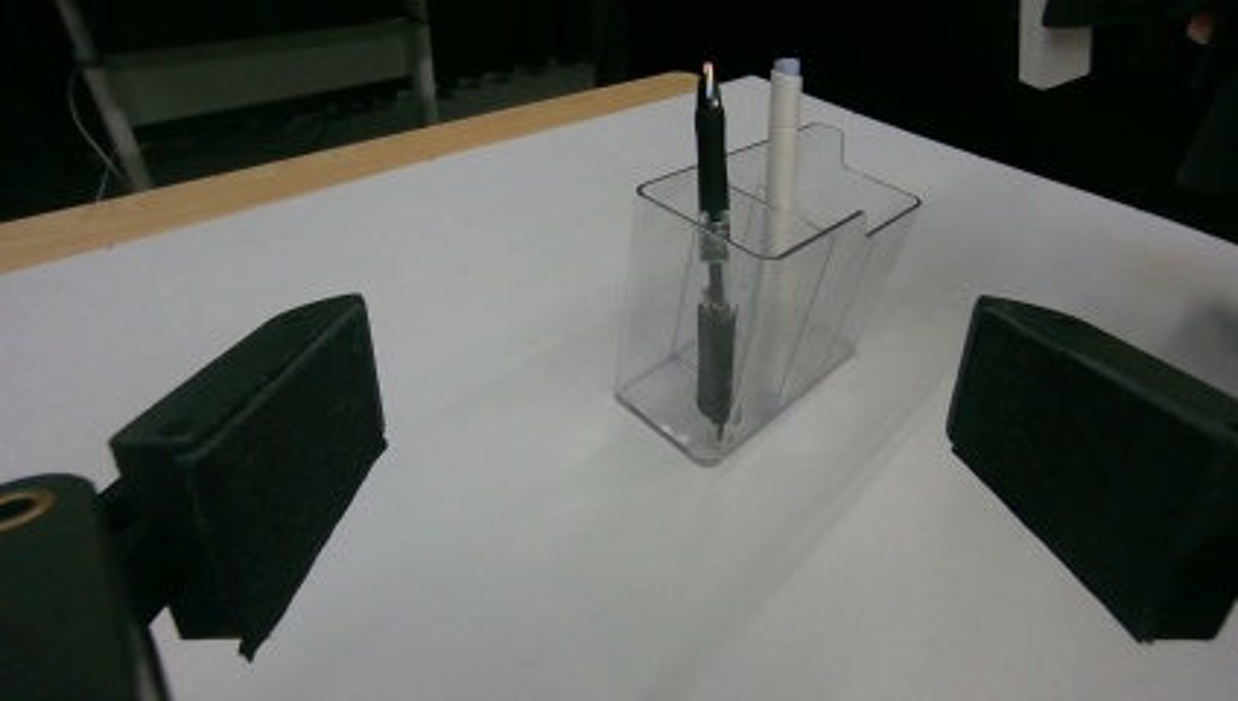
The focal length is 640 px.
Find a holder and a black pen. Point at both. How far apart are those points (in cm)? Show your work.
Holder: pixel (807, 255), depth ≈ 21.3 cm
Black pen: pixel (716, 313), depth ≈ 22.3 cm
Gap in the image plane ≈ 3.5 cm
Depth gap = 22.3 − 21.3 = 1.0 cm
Straight-line distance = √(gap in the image plane² + depth gap²) = √(3.5² + 1.0²) = 3.6 cm
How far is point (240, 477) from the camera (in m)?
0.067
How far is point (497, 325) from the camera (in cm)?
32.6
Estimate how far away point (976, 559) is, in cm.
24.0
